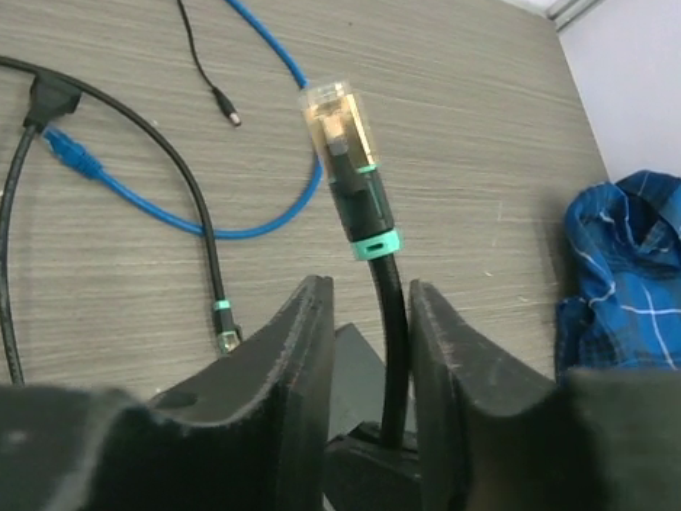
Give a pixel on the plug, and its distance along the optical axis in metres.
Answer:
(346, 167), 0.129 metres

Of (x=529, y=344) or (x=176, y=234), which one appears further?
(x=529, y=344)

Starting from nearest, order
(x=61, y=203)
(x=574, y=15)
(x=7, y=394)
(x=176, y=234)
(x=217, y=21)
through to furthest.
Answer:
1. (x=7, y=394)
2. (x=61, y=203)
3. (x=176, y=234)
4. (x=217, y=21)
5. (x=574, y=15)

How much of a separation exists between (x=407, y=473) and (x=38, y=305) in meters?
0.27

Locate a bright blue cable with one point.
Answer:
(270, 39)

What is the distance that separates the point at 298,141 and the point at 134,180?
139mm

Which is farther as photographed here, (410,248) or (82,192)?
(410,248)

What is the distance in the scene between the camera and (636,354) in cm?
53.0

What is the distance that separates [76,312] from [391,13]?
1.437 ft

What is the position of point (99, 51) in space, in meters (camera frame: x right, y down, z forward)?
(-0.167, -0.142, 0.402)

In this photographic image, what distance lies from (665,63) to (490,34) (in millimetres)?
240

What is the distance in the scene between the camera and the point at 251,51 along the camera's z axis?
1.558ft

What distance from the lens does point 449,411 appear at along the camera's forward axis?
73mm

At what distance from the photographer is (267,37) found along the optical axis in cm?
48.5

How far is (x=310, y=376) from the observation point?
0.10 metres

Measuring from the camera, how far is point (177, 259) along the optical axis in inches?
15.01

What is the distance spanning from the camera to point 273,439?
0.227 feet

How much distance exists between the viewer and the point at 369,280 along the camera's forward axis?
0.46m

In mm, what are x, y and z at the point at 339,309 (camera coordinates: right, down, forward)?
(0, 40, 432)
